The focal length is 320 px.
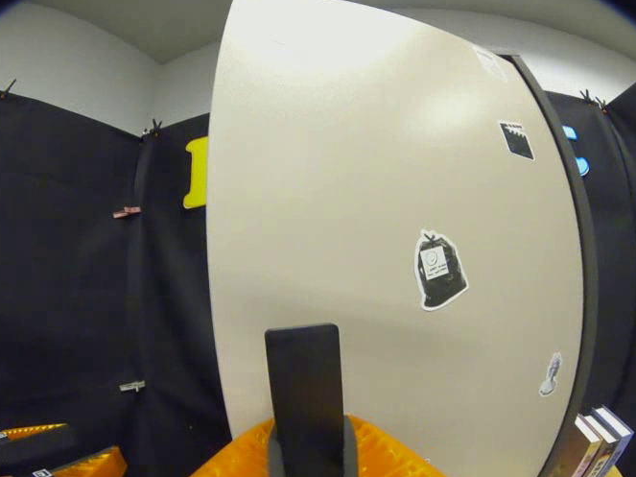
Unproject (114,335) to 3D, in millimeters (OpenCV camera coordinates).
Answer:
(-701, 352, 833)

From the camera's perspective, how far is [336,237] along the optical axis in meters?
0.17

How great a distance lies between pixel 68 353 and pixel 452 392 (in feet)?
3.79

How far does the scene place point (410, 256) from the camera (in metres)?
0.16

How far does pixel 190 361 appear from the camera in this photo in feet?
2.75

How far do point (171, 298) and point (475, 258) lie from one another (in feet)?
3.07

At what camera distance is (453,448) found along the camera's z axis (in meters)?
0.13

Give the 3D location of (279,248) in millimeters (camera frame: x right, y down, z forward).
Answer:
(-21, 6, 167)

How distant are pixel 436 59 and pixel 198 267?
0.90 metres

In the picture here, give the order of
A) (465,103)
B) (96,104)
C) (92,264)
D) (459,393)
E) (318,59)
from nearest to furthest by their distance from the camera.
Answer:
(459,393) → (465,103) → (318,59) → (92,264) → (96,104)

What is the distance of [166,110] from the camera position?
1.12 metres

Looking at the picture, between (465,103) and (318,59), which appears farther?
(318,59)

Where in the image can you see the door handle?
(304, 426)

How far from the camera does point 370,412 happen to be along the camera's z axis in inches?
5.59

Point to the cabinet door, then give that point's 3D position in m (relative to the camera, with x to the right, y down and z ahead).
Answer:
[365, 214], at (0.027, -0.015, 0.169)

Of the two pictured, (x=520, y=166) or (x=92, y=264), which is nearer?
(x=520, y=166)

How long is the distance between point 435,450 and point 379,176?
0.629 feet

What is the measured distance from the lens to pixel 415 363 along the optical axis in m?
0.15

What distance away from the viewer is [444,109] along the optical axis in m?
0.17
